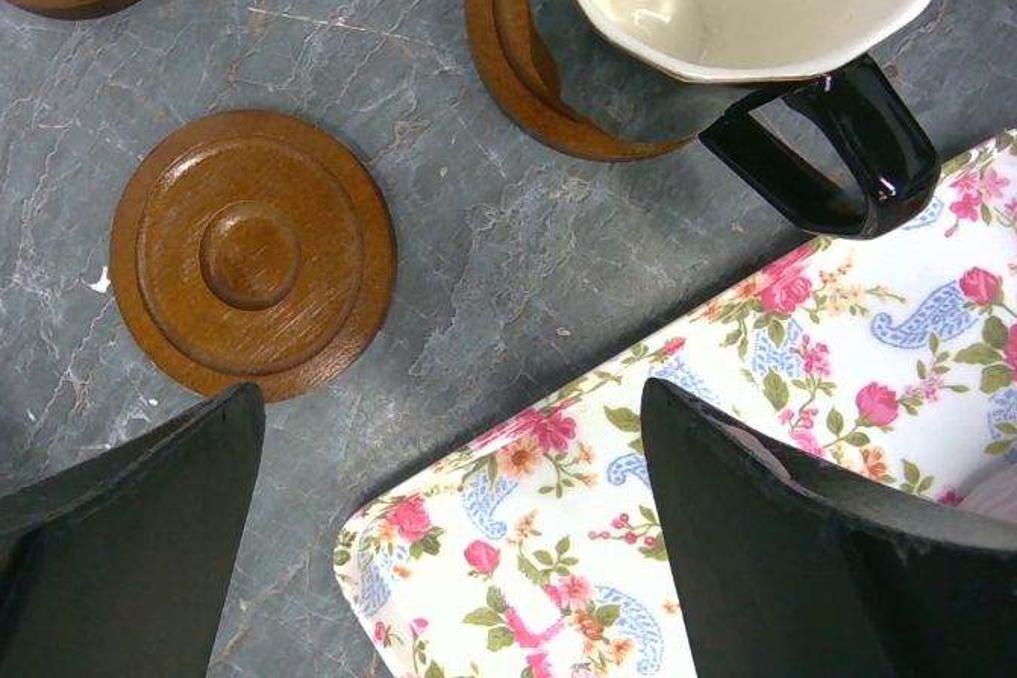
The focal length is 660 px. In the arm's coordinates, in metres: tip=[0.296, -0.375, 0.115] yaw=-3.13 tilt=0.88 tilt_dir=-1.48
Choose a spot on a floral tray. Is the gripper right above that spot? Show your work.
Floral tray: pixel (890, 351)
Where the gripper would land: (478, 362)
Gap right in the image ≈ 0.147 m
Gap up in the image ≈ 0.004 m
Image right, in the arm's axes = (cos(yaw), sin(yaw)) = (cos(-3.13), sin(-3.13)) = (-1.000, -0.012)
Image up, in the arm's axes = (-sin(yaw), cos(yaw)) = (0.012, -1.000)
Move = gap right × image right + gap up × image up = 0.147 × (-1.000, -0.012) + 0.004 × (0.012, -1.000) = (-0.147, -0.006) m
New position = tip + move = (0.296, -0.375) + (-0.147, -0.006) = (0.149, -0.381) m
Length of the move = √((-0.147)² + (-0.006)²) = 0.147 m
Lined up (within 0.02 m)? 0.147 ≥ 0.02, so no
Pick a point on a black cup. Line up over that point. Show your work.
Black cup: pixel (846, 100)
Where the gripper would land: (478, 362)
Gap right in the image ≈ 0.082 m
Gap up in the image ≈ 0.061 m
Image right, in the arm's axes = (cos(yaw), sin(yaw)) = (cos(-3.13), sin(-3.13)) = (-1.000, -0.012)
Image up, in the arm's axes = (-sin(yaw), cos(yaw)) = (0.012, -1.000)
Move = gap right × image right + gap up × image up = 0.082 × (-1.000, -0.012) + 0.061 × (0.012, -1.000) = (-0.081, -0.062) m
New position = tip + move = (0.296, -0.375) + (-0.081, -0.062) = (0.215, -0.437) m
Length of the move = √((-0.081)² + (-0.062)²) = 0.102 m
Lined up before the move (within 0.02 m)? 0.102 ≥ 0.02, so no
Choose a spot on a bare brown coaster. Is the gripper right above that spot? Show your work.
Bare brown coaster: pixel (252, 264)
Where the gripper would land: (478, 362)
Gap right in the image ≈ -0.086 m
Gap up in the image ≈ 0.038 m
Image right, in the arm's axes = (cos(yaw), sin(yaw)) = (cos(-3.13), sin(-3.13)) = (-1.000, -0.012)
Image up, in the arm's axes = (-sin(yaw), cos(yaw)) = (0.012, -1.000)
Move = gap right × image right + gap up × image up = -0.086 × (-1.000, -0.012) + 0.038 × (0.012, -1.000) = (0.086, -0.037) m
New position = tip + move = (0.296, -0.375) + (0.086, -0.037) = (0.382, -0.412) m
Length of the move = √(0.086² + (-0.037)²) = 0.094 m
Lined up (within 0.02 m)? 0.094 ≥ 0.02, so no
